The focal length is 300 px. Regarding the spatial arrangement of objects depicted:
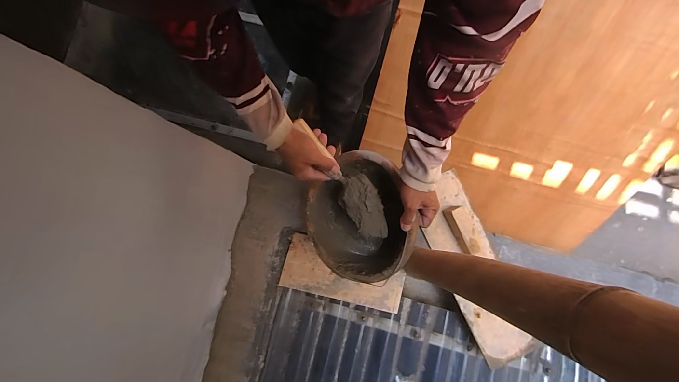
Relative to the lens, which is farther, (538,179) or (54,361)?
(538,179)

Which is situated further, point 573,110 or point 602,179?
point 602,179

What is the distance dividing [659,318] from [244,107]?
48.3 centimetres

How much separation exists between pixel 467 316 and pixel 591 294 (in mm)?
556

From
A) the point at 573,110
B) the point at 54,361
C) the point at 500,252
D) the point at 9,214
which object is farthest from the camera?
the point at 573,110

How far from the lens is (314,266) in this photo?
2.640ft

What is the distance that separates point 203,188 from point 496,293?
0.51m

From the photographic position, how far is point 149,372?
22.78 inches

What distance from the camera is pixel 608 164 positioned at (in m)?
0.98

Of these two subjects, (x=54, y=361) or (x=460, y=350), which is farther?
(x=460, y=350)

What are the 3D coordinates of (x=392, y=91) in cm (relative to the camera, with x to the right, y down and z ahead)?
(17.1, -31.8, 95.0)

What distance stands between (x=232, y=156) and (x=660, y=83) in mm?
1138

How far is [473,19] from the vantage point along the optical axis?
335 millimetres

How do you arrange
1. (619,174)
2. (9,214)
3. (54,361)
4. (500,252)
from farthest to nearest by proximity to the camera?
(619,174) > (500,252) > (54,361) > (9,214)

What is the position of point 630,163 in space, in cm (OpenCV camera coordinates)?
(94.7, -9.0, 96.7)

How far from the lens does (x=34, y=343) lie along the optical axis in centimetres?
43.0

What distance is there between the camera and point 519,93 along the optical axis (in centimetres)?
85.7

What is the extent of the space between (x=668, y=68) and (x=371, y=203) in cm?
90.0

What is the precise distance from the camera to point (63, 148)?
1.111 ft

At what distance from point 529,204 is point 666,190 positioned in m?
0.67

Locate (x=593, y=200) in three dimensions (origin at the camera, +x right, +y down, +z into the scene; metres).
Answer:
(0.917, 0.036, 1.069)

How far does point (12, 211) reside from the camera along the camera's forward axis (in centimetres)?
31.0

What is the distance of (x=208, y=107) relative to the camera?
4.129 ft
